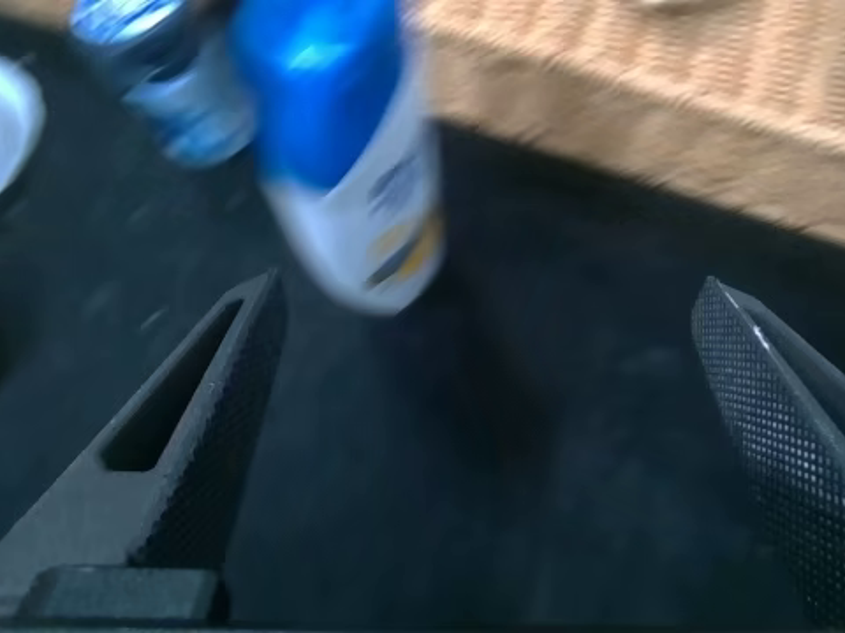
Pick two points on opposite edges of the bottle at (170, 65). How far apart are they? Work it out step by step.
True span ≈ 4.7 cm
Edge pixels: (126, 103), (206, 35)
Apparent span = sqrt((206 - 126)^2 + (103 - 35)^2) = 105 px
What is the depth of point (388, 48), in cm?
13.0
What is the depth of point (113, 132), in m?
0.303
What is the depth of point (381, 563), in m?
0.242
